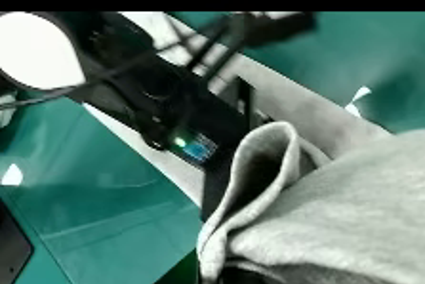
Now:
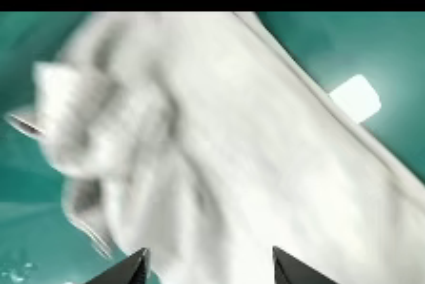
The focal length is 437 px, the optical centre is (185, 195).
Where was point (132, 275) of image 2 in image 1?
on the gripper
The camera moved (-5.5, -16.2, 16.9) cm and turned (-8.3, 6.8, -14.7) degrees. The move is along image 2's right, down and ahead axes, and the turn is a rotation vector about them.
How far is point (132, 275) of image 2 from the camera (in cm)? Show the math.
Same point in image 1: it moves with the camera, so can't triangulate
Depth by eye ≈ 14.0 cm
